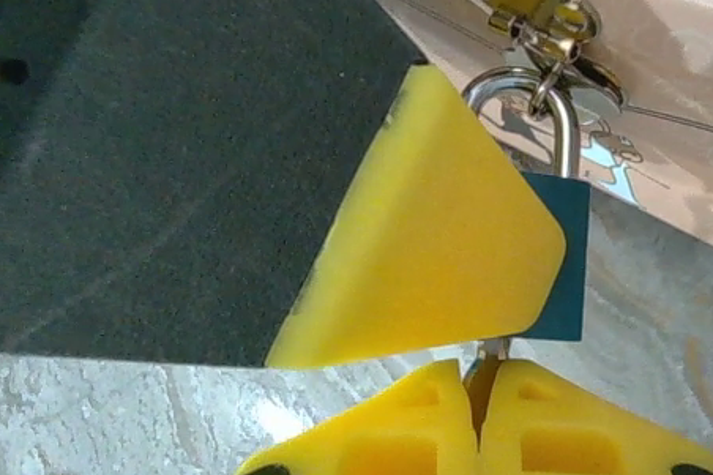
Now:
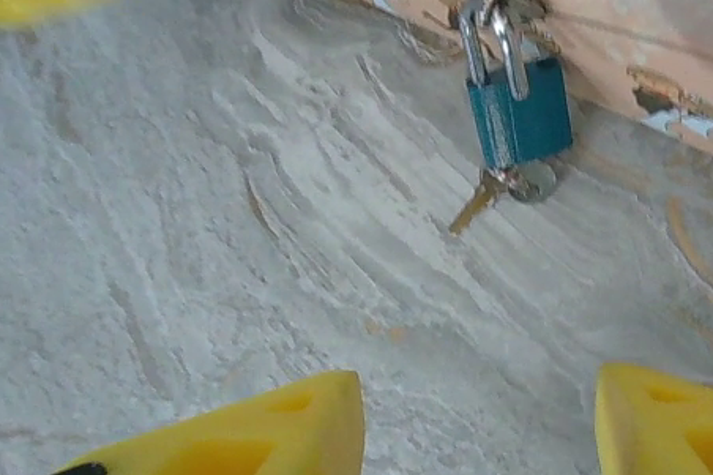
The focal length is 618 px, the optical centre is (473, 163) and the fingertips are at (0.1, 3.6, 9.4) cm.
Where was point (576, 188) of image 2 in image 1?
[595, 314]
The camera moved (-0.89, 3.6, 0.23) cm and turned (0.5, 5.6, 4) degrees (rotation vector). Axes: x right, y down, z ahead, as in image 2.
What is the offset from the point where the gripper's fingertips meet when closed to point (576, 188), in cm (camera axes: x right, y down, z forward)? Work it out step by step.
Match in image 1: (595, 314)
Lens distortion: small
Without the rotation = (595, 314) rotated by (-0.5, -5.6, -4) degrees = (544, 311)
Parallax in y = 311 - 188 = 123 px
Pixels from centre = 311 - 163 = 148 px
Depth = (focal length * move down - pixels from centre * move ahead) / parallax = (618 * 3.6 - 148 * 0.23) / 123 = (2224.8 - 34.04) / 123 = 2190.76 / 123 = 17.8 cm
Right of the camera = (x - centre x) * depth / focal length = (576 - 473) * 17.8 / 618 = 3.0 cm
Down from the camera = (y - centre y) * depth / focal length = (188 - 163) * 17.8 / 618 = 0.7 cm
Offset = (right, down, depth) - fingertips = (3.0, 0.7, 17.8) - (0.1, 3.6, 9.4) = (2.9, -2.9, 8.4) cm
Between the fingers? no
